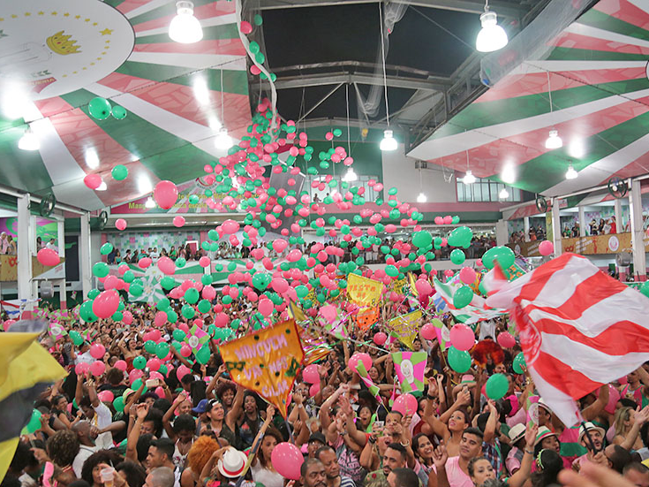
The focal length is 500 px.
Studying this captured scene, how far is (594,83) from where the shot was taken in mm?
7545

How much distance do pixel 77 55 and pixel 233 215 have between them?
1449cm

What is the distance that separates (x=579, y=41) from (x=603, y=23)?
51 centimetres

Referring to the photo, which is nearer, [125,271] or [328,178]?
[125,271]

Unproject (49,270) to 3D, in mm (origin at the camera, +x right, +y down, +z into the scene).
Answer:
(-8265, 825, 15087)

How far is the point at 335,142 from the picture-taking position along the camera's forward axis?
66.9 feet

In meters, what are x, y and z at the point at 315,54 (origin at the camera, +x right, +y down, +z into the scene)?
(-0.20, -4.25, 11.15)

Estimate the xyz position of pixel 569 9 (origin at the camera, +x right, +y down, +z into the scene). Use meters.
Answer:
(2.86, -2.72, 5.71)

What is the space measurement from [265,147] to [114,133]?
2740 mm

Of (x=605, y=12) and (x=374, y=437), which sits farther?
(x=605, y=12)

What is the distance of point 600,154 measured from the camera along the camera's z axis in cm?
1147

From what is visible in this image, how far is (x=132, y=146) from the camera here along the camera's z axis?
10118 mm

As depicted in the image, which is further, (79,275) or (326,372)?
(79,275)

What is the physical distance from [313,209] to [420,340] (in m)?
4.48

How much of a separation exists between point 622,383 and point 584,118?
633 cm

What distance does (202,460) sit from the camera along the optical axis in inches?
128

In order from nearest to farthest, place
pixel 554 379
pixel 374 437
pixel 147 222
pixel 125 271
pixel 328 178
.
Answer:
pixel 554 379
pixel 374 437
pixel 125 271
pixel 328 178
pixel 147 222

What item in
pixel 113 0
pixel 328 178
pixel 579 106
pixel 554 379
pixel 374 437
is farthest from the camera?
pixel 328 178

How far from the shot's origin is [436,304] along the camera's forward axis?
7411 millimetres

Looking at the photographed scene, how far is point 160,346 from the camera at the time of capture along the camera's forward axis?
6060 mm

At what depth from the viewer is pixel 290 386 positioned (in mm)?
3431

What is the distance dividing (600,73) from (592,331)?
18.5ft

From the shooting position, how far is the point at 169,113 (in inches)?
343
